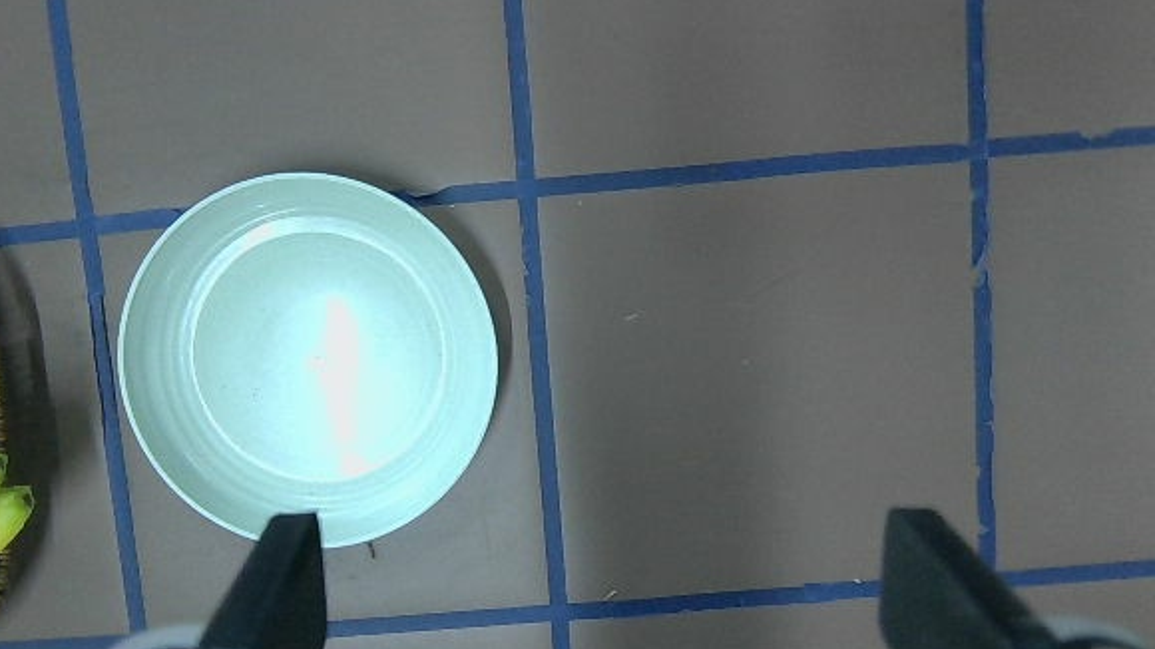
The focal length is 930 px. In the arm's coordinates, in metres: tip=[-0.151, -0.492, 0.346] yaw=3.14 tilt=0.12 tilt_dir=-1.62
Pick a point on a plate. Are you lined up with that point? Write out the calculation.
Plate: at (307, 333)
Spot straight below the gripper: (568, 321)
Offset right in the image ≈ -0.140 m
Offset up in the image ≈ -0.004 m
Image right, in the arm's axes = (cos(yaw), sin(yaw)) = (cos(3.14), sin(3.14)) = (-1.000, 0.002)
Image up, in the arm's axes = (-sin(yaw), cos(yaw)) = (-0.002, -1.000)
Move = offset right · image right + offset up · image up = -0.140 · (-1.000, 0.002) + (-0.004) · (-0.002, -1.000) = (0.140, 0.004) m
Goal = tip + move = (-0.151, -0.492) + (0.140, 0.004) = (-0.011, -0.488) m
Length of the move = √(0.140² + 0.004²) = 0.140 m
Lined up (within 0.02 m)? 0.140 ≥ 0.02, so no
